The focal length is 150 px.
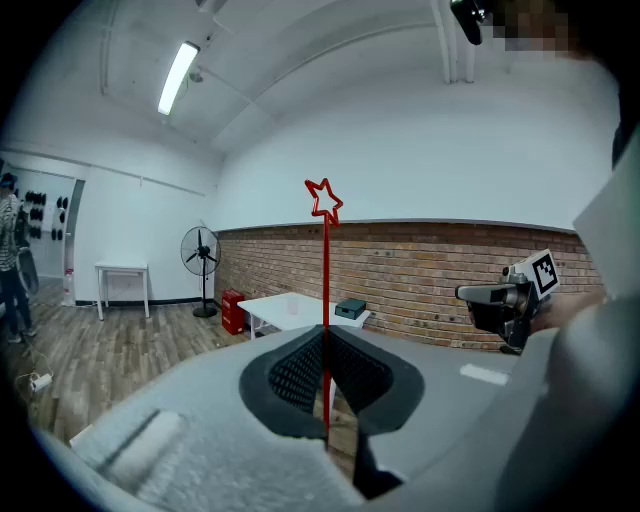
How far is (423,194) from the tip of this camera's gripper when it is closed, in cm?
105.6

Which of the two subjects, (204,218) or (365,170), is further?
(204,218)

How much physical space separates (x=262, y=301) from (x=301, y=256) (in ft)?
1.878

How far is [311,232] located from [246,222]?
99.4 centimetres

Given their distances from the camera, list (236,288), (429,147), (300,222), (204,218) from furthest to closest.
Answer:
1. (204,218)
2. (236,288)
3. (300,222)
4. (429,147)

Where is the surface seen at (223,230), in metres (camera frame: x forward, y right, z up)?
(2.271, -1.657, 0.383)

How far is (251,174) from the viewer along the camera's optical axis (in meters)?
1.925

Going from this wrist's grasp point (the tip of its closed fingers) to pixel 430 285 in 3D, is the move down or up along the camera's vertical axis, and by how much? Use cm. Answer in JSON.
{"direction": "down", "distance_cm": 16.6}

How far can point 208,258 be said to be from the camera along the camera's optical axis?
7.039 feet

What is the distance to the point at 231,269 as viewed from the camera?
224.7 cm

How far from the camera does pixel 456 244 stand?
81.5 centimetres

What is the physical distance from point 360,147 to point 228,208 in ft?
7.126

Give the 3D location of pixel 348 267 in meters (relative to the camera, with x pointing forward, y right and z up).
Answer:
(1.217, 0.217, -0.117)

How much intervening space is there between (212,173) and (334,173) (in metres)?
2.876

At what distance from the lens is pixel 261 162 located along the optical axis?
5.974 feet

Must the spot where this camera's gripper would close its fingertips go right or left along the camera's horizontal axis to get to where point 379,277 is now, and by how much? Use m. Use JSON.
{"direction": "right", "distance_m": 0.421}

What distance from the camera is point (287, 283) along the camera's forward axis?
1547 millimetres

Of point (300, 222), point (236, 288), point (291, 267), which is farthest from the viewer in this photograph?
point (236, 288)

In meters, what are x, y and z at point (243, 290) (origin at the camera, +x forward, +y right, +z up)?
(2.002, -1.129, -0.539)

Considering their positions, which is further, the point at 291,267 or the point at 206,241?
the point at 206,241

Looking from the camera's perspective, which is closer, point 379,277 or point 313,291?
point 379,277

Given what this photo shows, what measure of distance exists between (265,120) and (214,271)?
287.3 centimetres

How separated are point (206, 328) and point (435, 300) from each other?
103.98 inches

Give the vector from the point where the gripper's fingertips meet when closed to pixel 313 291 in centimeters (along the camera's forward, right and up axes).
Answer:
(126.1, -8.6, -30.2)

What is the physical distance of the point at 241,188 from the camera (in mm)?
2028

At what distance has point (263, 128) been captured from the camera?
1.962 metres

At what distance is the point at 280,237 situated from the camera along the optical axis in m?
1.662
